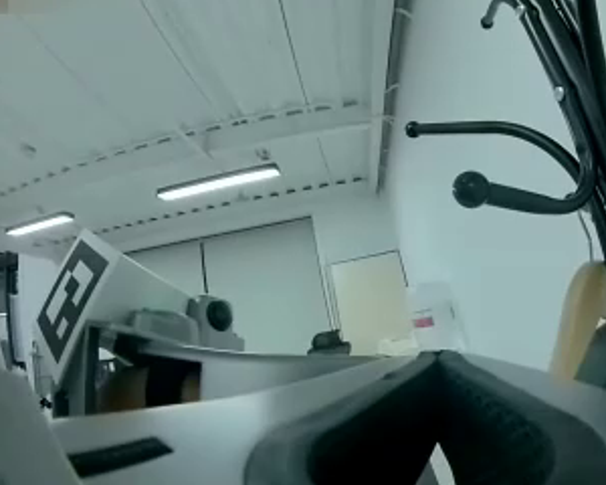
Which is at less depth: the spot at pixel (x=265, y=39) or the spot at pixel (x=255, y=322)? The spot at pixel (x=265, y=39)
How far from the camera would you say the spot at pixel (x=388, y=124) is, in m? 2.56 meters
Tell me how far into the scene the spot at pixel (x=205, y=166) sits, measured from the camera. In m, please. 3.37 meters
